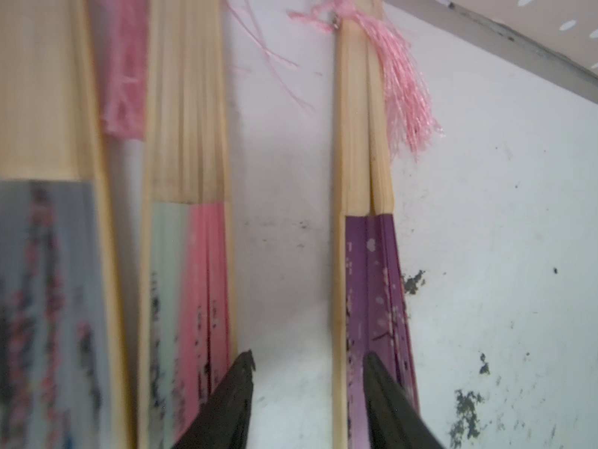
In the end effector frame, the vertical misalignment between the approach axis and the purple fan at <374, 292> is 1.1 centimetres up.
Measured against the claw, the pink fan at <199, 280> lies left.
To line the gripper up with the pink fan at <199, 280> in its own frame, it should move 4.0 centimetres left and 2.9 centimetres up.
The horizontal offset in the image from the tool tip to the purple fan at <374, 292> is 2.9 centimetres right.
